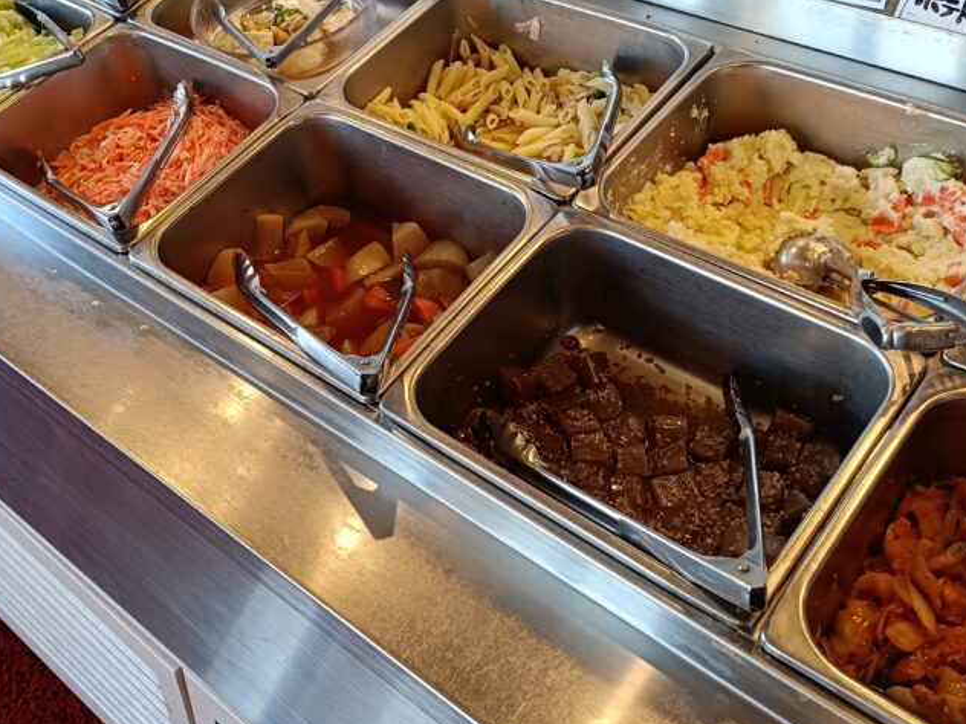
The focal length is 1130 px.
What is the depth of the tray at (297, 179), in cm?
111.9
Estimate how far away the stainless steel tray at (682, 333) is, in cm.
91.6
